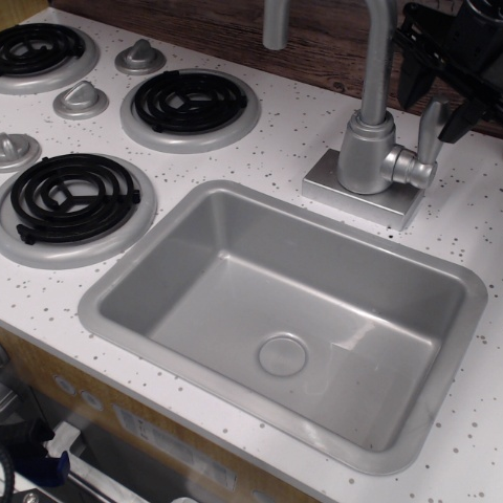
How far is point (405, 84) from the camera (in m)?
0.445
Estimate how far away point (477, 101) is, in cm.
40.9
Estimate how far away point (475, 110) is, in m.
0.413
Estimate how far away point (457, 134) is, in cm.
44.0
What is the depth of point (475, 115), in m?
0.416
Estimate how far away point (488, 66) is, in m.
0.402
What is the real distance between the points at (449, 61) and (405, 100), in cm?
5.7
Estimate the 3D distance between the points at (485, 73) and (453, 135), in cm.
5.5
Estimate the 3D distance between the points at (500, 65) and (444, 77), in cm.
3.7
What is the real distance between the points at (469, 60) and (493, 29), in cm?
2.8
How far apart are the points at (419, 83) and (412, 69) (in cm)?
2.3
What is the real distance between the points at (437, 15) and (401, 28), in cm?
2.5
